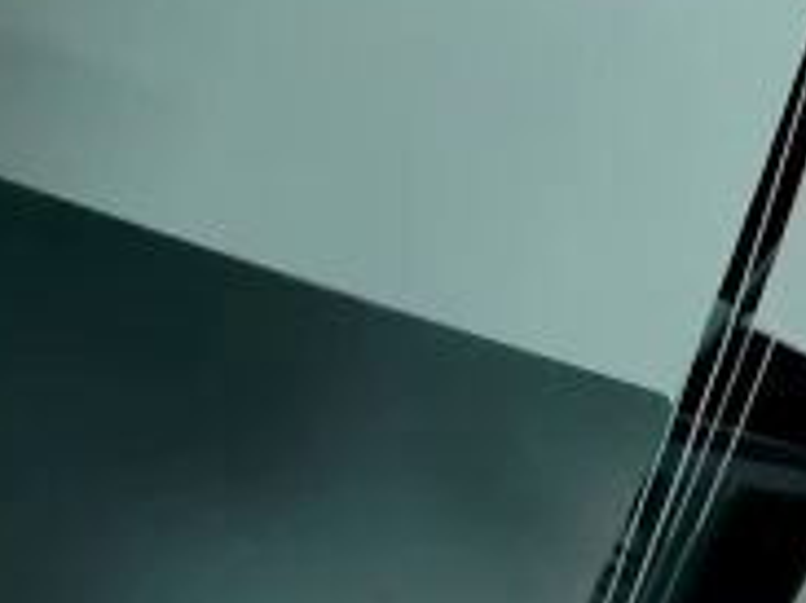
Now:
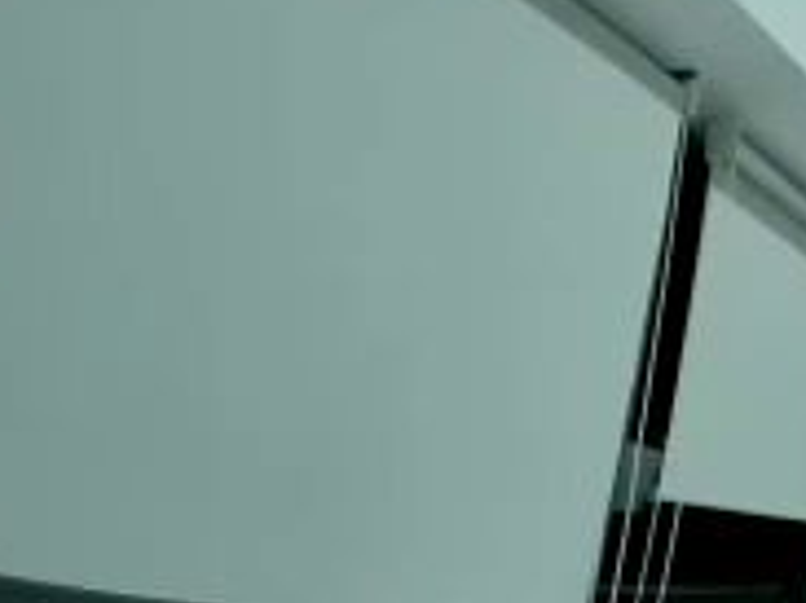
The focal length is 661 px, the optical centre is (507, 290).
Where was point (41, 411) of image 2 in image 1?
[157, 89]
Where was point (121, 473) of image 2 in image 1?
[234, 171]
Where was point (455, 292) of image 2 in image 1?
[604, 49]
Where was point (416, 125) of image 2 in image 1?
out of view
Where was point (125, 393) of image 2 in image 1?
[251, 83]
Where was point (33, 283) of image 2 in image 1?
out of view
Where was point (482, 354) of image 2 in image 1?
[620, 122]
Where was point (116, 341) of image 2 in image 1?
[249, 24]
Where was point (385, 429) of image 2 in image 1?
[514, 177]
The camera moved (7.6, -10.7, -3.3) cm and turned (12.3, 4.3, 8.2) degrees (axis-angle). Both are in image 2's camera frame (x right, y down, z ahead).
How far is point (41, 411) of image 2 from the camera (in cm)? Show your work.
Match in image 1: (157, 89)
Lens distortion: too large to triangulate
Depth by eye ≈ 45.2 cm
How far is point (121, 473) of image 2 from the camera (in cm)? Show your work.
Match in image 1: (234, 171)
Lens distortion: too large to triangulate
Depth by eye ≈ 48.6 cm
